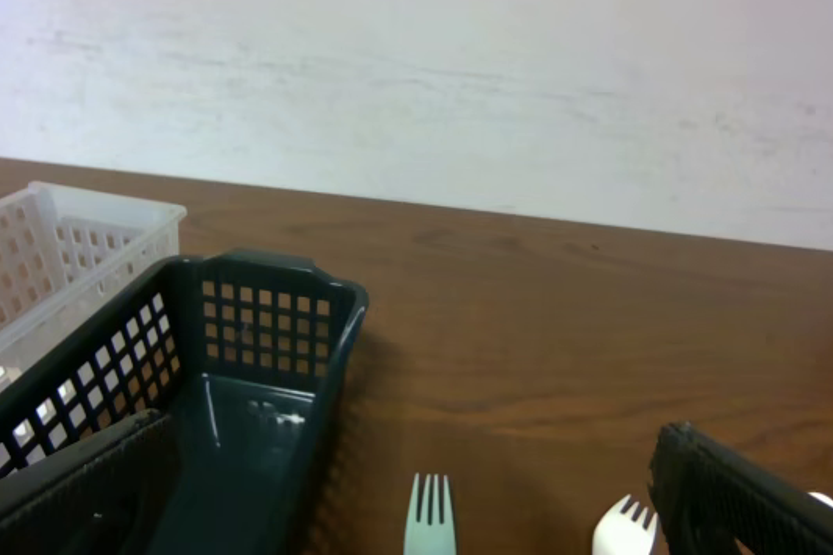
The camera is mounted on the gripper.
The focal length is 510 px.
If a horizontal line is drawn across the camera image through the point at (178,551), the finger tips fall above it.
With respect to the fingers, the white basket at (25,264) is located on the left.
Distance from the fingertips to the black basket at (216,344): 26.7 centimetres.
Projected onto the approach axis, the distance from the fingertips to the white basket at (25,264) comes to 25.2 centimetres.
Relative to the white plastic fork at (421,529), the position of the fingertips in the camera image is higher.
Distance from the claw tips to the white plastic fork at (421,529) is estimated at 18.8 centimetres.
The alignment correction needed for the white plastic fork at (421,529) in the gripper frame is 0.4 centimetres to the right and 15.4 centimetres down.
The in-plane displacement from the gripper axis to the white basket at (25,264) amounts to 27.5 centimetres to the left and 7.3 centimetres down.
